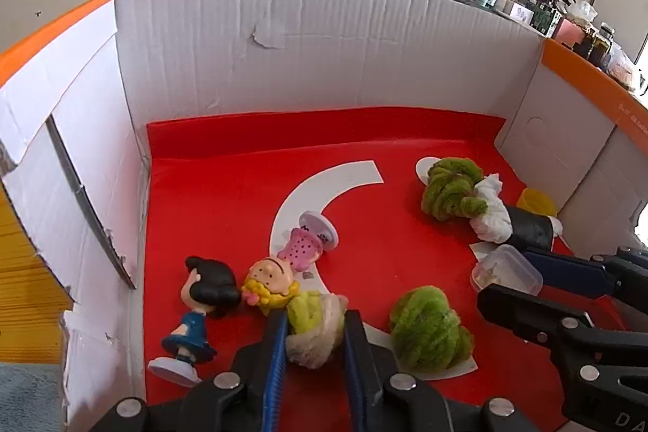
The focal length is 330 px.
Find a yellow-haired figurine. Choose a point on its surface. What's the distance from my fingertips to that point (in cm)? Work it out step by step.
Where the fingertips would meet: pixel (314, 322), depth: about 13.1 cm
Yellow-haired figurine: pixel (270, 286), depth: about 12.3 cm
Ahead = object depth - fingertip depth = 12.3 - 13.1 = -0.8 cm
Right of the fingertips: about -1.7 cm
Down from the fingertips: about -1.6 cm
Straight-line distance = sqrt(ahead^2 + right^2 + down^2) = sqrt((-0.8)^2 + (-1.7)^2 + (-1.6)^2) = 2.5 cm
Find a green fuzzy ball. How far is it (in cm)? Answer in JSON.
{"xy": [430, 337], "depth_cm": 10.8}
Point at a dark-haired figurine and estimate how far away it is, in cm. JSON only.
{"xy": [211, 291], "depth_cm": 11.6}
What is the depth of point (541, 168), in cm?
20.1
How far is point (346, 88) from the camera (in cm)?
18.0
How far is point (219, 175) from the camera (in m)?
0.178
